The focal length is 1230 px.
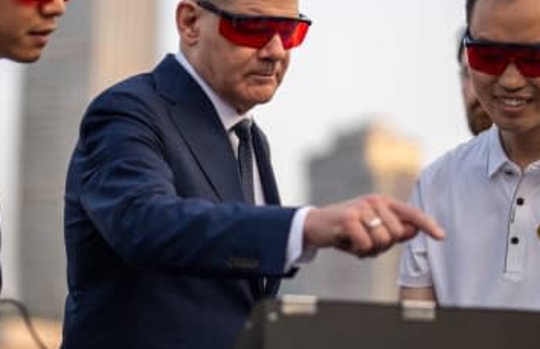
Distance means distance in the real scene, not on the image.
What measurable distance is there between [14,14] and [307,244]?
1.25 meters

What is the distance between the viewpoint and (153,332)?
10.9ft

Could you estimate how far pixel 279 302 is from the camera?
7.77 feet

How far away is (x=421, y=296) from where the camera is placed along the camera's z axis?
12.2 feet

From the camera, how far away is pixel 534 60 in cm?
340

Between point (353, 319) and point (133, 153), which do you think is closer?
point (353, 319)

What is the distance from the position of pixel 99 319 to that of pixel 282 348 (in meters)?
1.13

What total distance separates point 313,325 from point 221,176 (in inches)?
49.6

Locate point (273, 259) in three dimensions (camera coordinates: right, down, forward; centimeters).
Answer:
(1, 19, 280)

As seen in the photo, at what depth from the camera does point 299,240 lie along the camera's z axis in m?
2.79

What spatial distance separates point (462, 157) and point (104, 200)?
1.23 meters

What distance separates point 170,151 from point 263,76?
0.44 m

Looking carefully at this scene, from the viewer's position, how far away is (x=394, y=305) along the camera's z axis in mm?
2412

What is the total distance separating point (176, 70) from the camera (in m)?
3.78

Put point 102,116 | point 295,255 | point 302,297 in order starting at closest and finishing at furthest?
point 302,297 < point 295,255 < point 102,116

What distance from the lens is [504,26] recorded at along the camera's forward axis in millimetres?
3412

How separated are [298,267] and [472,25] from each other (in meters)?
1.01

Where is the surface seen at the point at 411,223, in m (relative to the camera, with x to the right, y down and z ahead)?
(0.30, 0.10, 2.66)

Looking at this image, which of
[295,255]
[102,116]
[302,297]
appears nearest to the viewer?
[302,297]

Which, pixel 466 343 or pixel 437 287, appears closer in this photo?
pixel 466 343

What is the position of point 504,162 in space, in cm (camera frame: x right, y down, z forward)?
(67, -4, 359)

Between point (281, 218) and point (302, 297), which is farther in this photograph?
point (281, 218)

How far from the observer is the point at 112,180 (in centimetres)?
316
